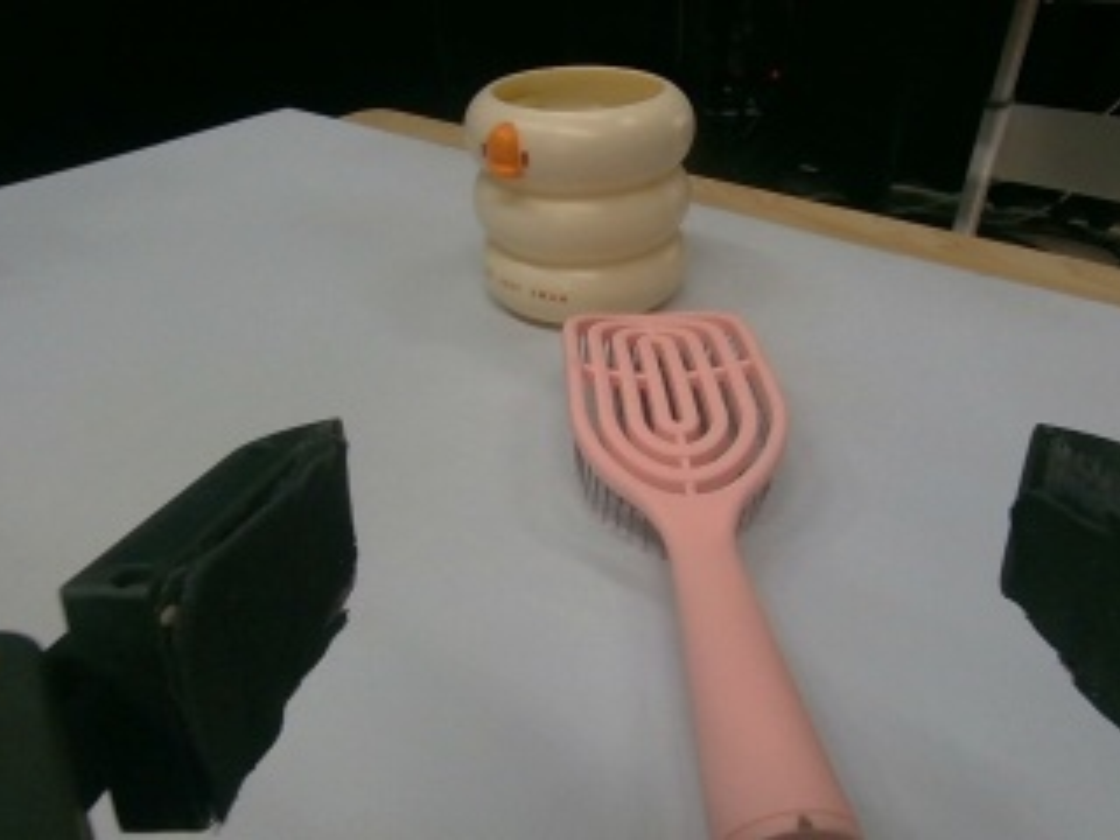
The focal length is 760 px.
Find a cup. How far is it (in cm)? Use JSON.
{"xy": [582, 194], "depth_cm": 31.9}
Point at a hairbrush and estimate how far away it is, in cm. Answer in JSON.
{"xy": [673, 397], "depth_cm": 26.5}
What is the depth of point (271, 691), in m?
0.07
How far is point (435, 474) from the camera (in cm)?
28.1
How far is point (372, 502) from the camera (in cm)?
27.0
